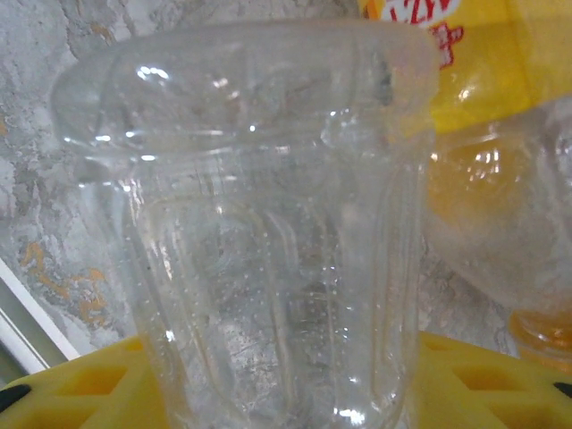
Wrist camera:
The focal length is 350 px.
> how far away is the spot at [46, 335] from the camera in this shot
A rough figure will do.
Approx. 12 centimeters
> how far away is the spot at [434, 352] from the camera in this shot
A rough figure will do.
Approx. 7 centimeters
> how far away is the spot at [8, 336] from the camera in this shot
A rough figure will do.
Approx. 12 centimeters
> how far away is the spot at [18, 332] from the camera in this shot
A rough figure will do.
Approx. 12 centimeters
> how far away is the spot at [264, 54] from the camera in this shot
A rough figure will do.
Approx. 11 centimeters
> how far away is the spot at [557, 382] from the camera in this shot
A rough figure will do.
Approx. 6 centimeters
